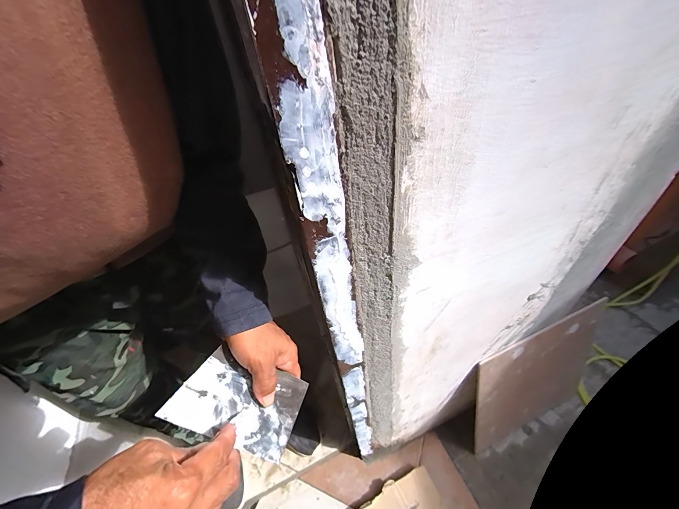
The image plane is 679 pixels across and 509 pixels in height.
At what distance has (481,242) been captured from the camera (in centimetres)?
33.8

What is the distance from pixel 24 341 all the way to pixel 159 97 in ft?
1.432

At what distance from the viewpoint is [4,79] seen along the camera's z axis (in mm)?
143

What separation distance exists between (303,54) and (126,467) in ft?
1.005

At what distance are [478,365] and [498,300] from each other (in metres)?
0.260

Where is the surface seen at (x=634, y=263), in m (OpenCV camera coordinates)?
(1.413, 0.043, 1.375)

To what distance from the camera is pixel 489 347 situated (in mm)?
621

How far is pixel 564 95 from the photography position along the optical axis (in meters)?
0.243

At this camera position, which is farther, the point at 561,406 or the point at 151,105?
the point at 561,406

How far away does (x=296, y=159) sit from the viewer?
19.1 cm

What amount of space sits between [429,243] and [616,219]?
0.390m

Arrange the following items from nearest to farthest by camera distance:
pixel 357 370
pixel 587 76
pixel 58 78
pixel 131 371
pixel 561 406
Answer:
pixel 58 78, pixel 587 76, pixel 357 370, pixel 131 371, pixel 561 406

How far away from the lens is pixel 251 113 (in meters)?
0.264

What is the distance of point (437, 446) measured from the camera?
894mm

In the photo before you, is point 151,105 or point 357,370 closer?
point 151,105

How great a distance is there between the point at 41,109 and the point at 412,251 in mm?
280

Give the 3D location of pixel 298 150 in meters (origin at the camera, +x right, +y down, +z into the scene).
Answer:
(-0.027, -0.068, 0.188)

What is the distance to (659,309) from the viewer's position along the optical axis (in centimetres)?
123.1

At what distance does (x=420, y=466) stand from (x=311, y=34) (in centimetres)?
103.9

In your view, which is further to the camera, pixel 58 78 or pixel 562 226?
pixel 562 226

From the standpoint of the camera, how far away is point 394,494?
2.618 ft

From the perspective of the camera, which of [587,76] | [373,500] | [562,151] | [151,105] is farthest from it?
[373,500]

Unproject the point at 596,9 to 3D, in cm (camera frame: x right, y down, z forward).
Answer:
(19.1, -18.2, 21.3)
